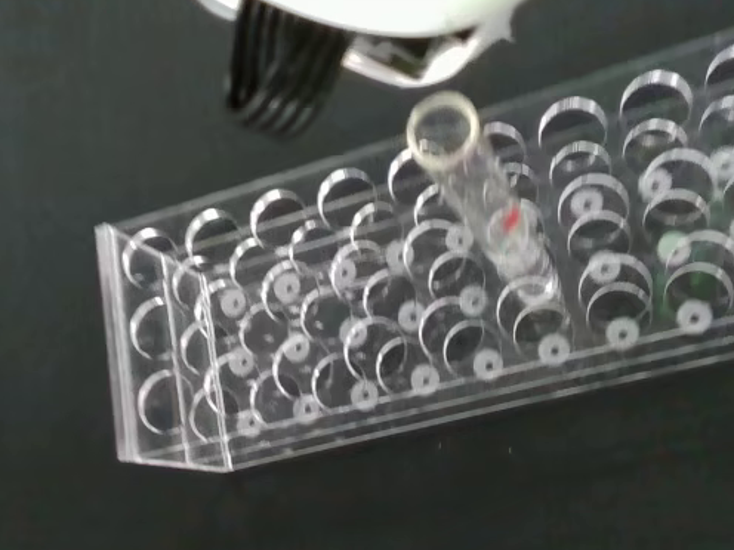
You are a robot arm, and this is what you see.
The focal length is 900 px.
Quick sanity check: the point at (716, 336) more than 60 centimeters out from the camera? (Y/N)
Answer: N.
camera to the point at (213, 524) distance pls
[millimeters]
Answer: 349 millimeters.
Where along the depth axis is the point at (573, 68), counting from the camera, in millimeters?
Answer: 350 millimeters.
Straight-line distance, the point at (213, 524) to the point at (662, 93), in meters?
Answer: 0.232 meters.
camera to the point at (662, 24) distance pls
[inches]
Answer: 13.5 inches.
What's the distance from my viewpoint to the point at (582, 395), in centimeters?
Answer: 32.1 centimeters.
